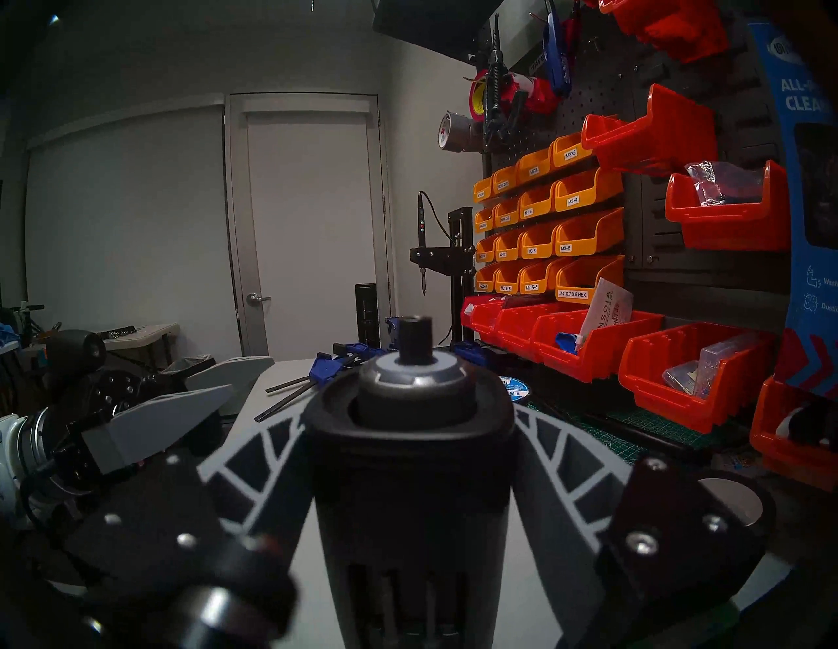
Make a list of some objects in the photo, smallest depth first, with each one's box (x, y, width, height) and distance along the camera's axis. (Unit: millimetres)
red plastic bin: [581, 84, 137, 92]; 278 mm
red plastic bin: [619, 323, 158, 111]; 327 mm
red plastic bin: [532, 309, 132, 74]; 377 mm
green cutting mat: [568, 407, 160, 58]; 431 mm
orange plastic bin: [553, 168, 70, 44]; 509 mm
orange plastic bin: [554, 208, 70, 48]; 521 mm
red plastic bin: [495, 302, 84, 60]; 550 mm
orange plastic bin: [556, 255, 68, 50]; 550 mm
red plastic bin: [470, 299, 34, 48]; 639 mm
orange plastic bin: [519, 257, 54, 37]; 641 mm
red plastic bin: [460, 294, 43, 36]; 738 mm
orange plastic bin: [475, 233, 26, 30]; 816 mm
orange plastic bin: [475, 263, 24, 29]; 818 mm
white door: [239, 110, 141, 250]; 2231 mm

